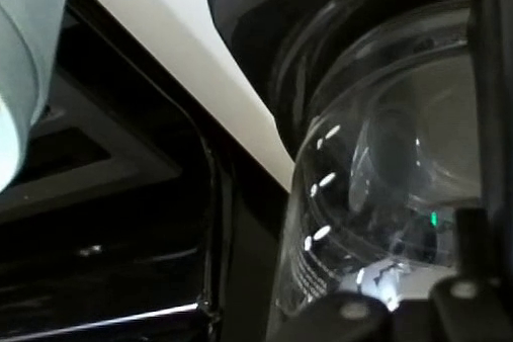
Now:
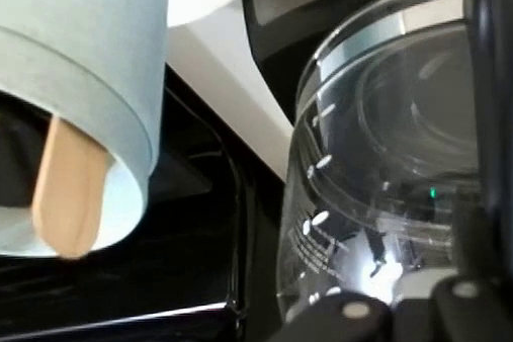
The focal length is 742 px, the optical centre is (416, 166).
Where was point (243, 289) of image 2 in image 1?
[217, 290]
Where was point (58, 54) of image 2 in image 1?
out of view
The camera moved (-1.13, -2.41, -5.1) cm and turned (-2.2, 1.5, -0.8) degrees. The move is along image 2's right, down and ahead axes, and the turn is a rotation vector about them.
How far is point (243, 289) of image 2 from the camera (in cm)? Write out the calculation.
Match in image 1: (217, 290)
Lens distortion: small
Corrected for the turn = (217, 290) rotated by (2.2, -1.5, 0.8) degrees = (196, 259)
Disparity in x = 196 - 243 = -47 px
Pixels from centre = 196 - 416 = -220 px
Depth = (focal length × move right - pixels from centre × move ahead) / disparity = (742 × (-1.13) - (-220) × (-5.1)) / (-47) = (-838.46 - 1122) / (-47) = -1960.46 / (-47) = 41.7 cm
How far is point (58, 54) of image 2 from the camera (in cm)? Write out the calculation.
Match in image 1: out of view, so can't triangulate
Depth ≈ 16.9 cm
